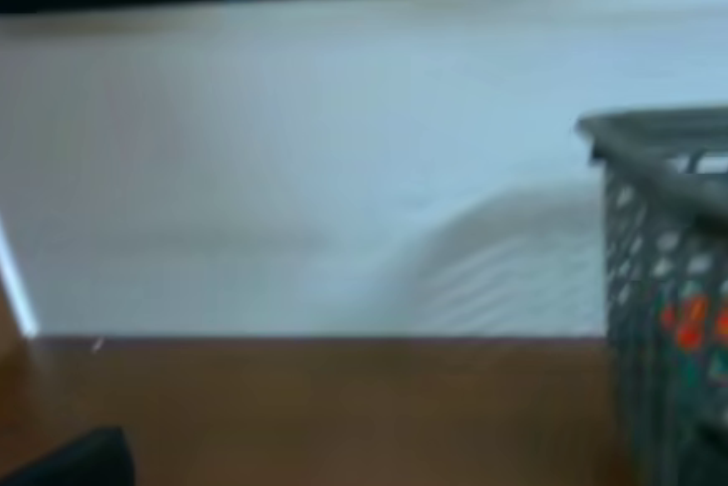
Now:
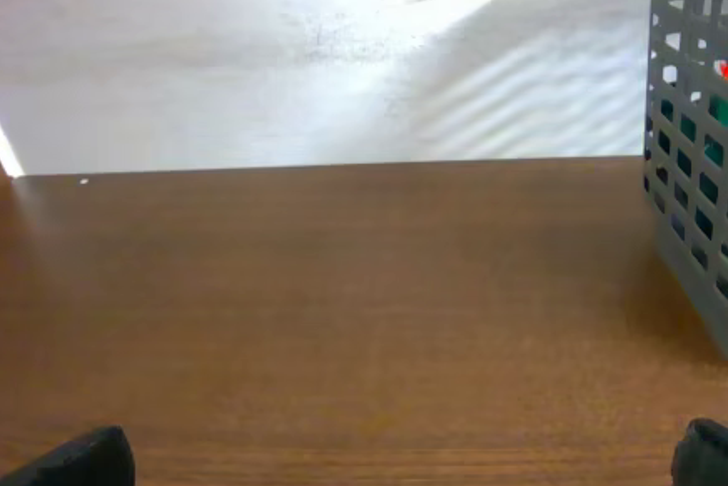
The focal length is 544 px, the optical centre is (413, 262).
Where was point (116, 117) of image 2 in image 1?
[133, 286]
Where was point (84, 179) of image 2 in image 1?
[99, 342]
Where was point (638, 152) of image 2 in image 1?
[608, 331]
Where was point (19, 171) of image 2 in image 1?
[36, 330]
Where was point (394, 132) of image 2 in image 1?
[388, 308]
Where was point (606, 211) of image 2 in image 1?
[580, 399]
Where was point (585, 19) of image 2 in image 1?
[556, 223]
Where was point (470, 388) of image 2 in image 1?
out of view
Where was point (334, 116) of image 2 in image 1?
[334, 293]
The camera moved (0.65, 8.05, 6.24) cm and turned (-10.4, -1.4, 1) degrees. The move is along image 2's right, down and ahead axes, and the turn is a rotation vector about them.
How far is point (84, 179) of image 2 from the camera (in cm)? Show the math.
Match in image 1: (99, 342)
Lens distortion: small
Corrected for the turn = (99, 342) rotated by (10.4, 1.4, -1) degrees = (120, 247)
Disparity in y = 247 − 179 = 68 px
Pixels from centre = 247 − 262 = -15 px
Depth = (focal length × move down − pixels from centre × move ahead) / disparity = (544 × 8.05 − (-15) × 6.24) / 68 = (4379.2 − (-93.6)) / 68 = 4472.8 / 68 = 65.8 cm
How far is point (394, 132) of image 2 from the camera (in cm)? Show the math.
Match in image 1: (388, 308)
Lens distortion: small
Corrected for the turn = (388, 308) rotated by (10.4, 1.4, -1) degrees = (401, 209)
Disparity in y = 209 − 132 = 77 px
Pixels from centre = 209 − 262 = -53 px
Depth = (focal length × move down − pixels from centre × move ahead) / disparity = (544 × 8.05 − (-53) × 6.24) / 77 = (4379.2 − (-330.72)) / 77 = 4709.92 / 77 = 61.2 cm
